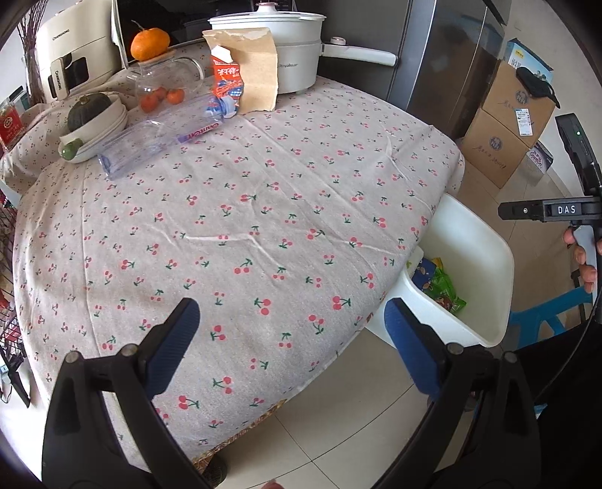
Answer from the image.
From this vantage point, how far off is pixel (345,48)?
377 millimetres
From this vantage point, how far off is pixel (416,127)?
367 millimetres
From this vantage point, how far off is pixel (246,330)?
170 millimetres
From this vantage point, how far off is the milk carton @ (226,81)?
355 millimetres
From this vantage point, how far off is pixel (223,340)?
163 millimetres
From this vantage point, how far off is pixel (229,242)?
218 millimetres
